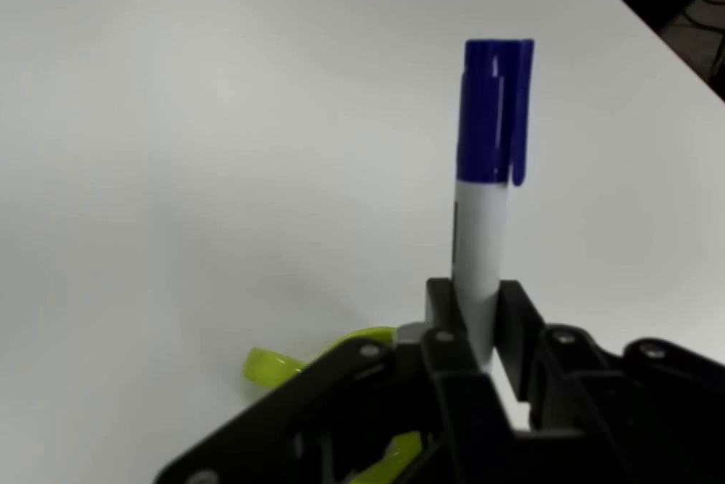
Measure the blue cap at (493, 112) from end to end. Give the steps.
Actual size ≈ 3.6 cm
Edges: (489, 182), (499, 40)
Size in the image = √((499 - 489)² + (182 - 40)²) = 142 px
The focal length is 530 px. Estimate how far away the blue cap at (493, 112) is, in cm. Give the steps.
Depth = focal length × actual size / size in the image = 530 × 3.6 / 142 = 13.4 cm
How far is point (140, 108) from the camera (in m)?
0.376
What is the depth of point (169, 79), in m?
0.382
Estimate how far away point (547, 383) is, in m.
0.118
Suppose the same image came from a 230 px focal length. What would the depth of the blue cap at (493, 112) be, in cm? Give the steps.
Depth = focal length × actual size / size in the image = 230 × 3.6 / 142 = 5.8 cm
